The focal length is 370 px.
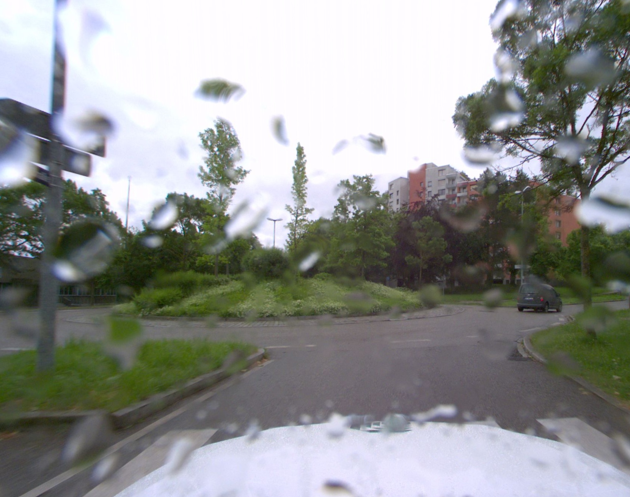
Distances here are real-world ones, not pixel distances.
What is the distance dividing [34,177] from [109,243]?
32.8 m

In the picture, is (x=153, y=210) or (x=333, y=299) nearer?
(x=333, y=299)

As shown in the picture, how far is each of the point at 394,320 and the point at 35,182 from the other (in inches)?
484

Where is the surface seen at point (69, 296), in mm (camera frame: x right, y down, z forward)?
(-36414, 7565, 62622)

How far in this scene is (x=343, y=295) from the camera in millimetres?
19141

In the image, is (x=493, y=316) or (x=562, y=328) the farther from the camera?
(x=493, y=316)

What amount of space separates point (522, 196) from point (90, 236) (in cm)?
3308

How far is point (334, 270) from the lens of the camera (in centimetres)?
2539

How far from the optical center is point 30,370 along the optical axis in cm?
578

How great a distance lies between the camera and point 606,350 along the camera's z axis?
256 inches

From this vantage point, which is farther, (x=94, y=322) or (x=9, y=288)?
(x=9, y=288)

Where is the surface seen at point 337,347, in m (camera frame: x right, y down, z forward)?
(0.57, 2.32, 8.50)

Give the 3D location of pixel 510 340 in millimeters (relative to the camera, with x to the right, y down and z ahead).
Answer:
(5428, 2486, 9247)

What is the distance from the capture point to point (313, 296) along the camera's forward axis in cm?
1854

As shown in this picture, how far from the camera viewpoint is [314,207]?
70.4 ft

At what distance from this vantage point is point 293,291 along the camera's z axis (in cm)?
1939

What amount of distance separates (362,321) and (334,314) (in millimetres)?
2097

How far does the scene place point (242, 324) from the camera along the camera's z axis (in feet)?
47.3

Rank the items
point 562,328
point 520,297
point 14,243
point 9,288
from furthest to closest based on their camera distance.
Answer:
point 9,288 > point 14,243 > point 520,297 > point 562,328

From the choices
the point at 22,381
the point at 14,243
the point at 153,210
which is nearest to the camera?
the point at 22,381

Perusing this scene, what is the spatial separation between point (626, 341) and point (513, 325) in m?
5.63

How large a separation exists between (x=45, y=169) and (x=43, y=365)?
2.51 meters

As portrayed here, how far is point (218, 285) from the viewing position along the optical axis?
22263 mm
